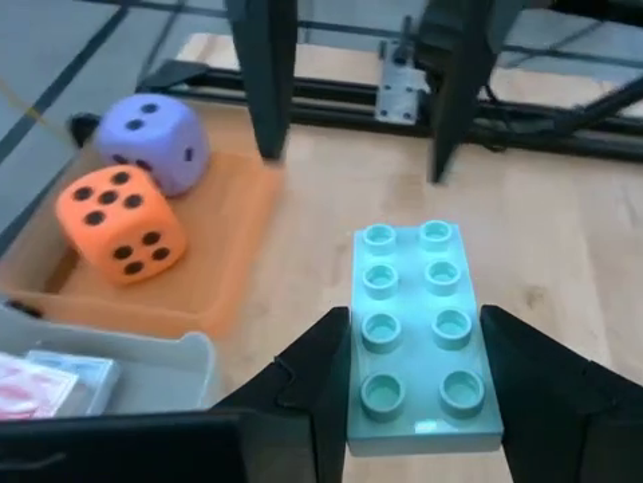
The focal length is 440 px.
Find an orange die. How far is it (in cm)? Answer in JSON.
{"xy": [114, 213], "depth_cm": 36.7}
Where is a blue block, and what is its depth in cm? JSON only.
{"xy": [423, 411], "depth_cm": 8.9}
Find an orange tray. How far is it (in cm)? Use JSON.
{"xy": [186, 301], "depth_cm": 41.3}
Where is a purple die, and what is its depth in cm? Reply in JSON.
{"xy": [150, 134], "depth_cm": 42.7}
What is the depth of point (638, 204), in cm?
52.3
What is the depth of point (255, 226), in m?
0.426
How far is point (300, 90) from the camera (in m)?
0.587
